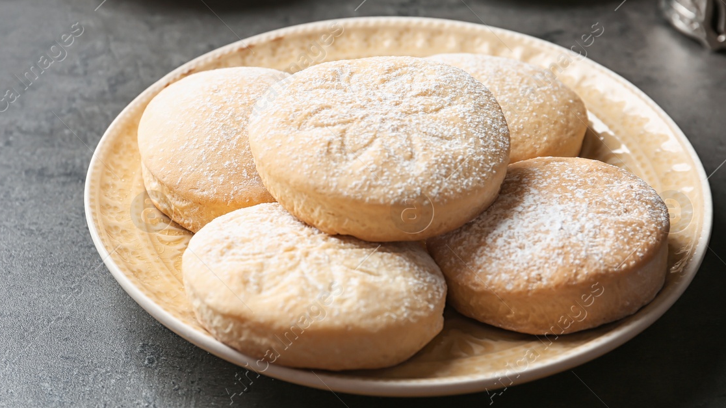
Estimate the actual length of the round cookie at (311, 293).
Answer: 7.5 centimeters
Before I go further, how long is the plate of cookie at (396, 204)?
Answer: 18.5 centimeters
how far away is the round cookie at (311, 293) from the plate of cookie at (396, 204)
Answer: 3.5 centimeters
